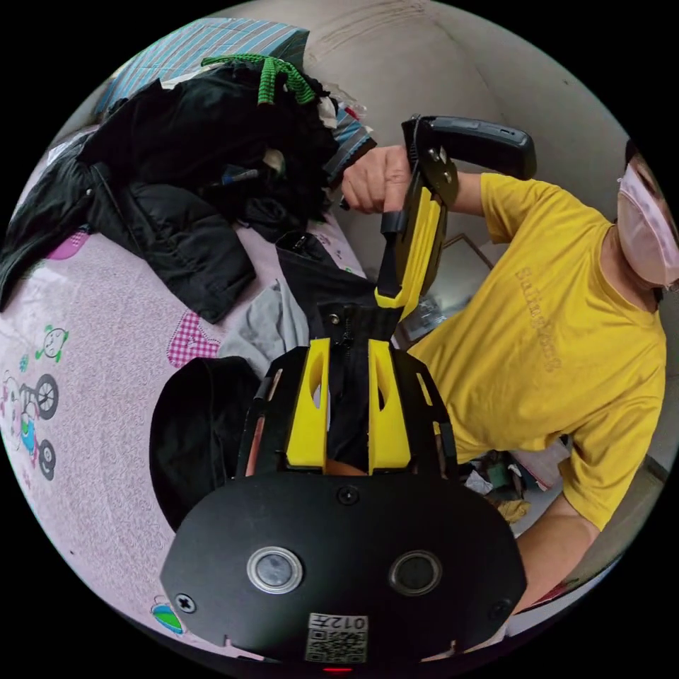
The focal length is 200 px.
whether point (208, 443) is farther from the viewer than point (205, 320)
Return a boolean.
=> false
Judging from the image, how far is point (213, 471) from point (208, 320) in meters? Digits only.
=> 0.210
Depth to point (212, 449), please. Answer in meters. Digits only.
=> 0.171
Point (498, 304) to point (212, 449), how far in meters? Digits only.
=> 0.464
